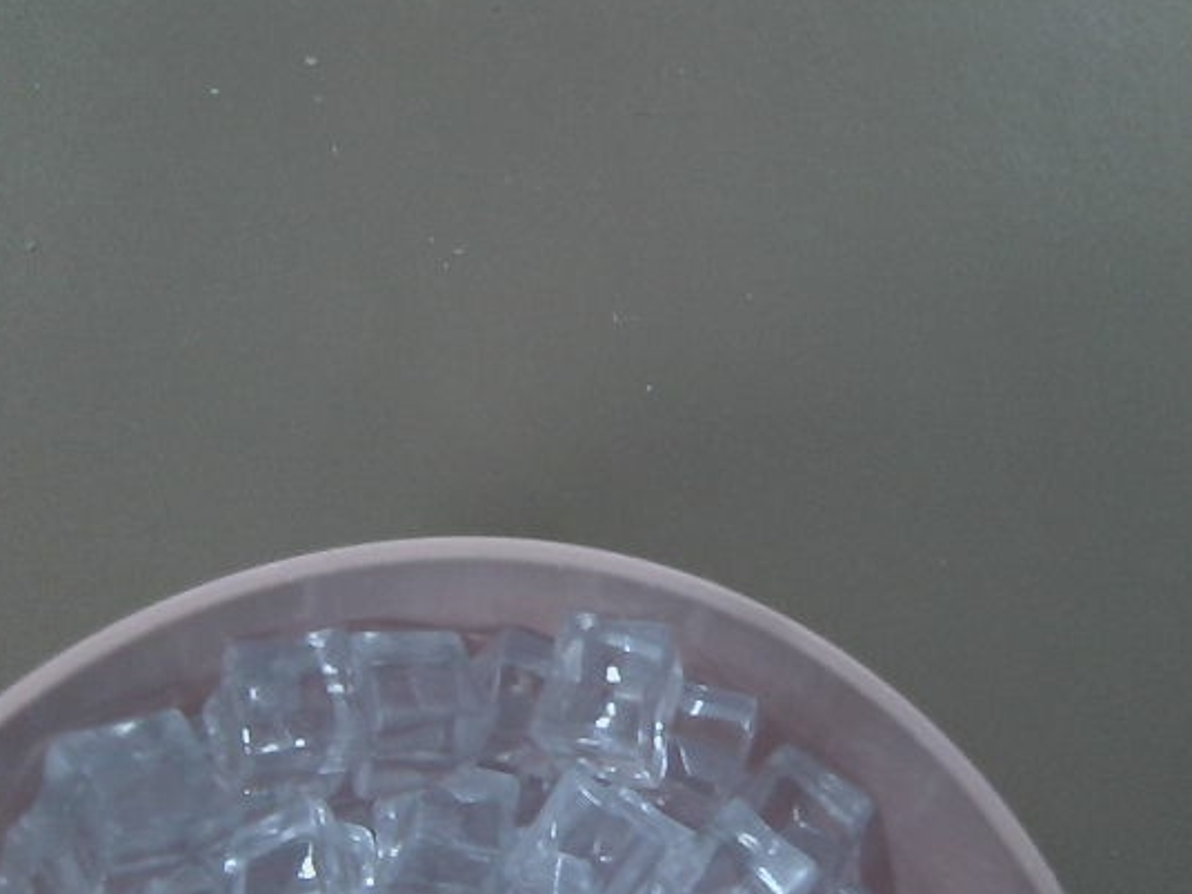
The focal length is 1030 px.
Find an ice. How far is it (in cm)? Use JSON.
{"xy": [617, 674], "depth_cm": 18.4}
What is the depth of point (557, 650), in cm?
18.5
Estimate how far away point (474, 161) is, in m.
0.268
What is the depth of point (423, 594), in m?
0.174
